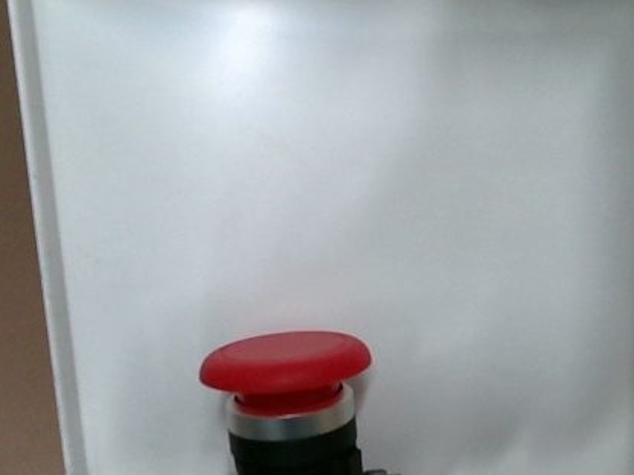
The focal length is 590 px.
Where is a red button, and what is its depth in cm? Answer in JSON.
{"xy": [279, 372], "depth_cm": 13.6}
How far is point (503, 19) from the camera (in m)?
0.18
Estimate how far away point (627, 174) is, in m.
0.19
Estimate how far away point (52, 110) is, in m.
0.19
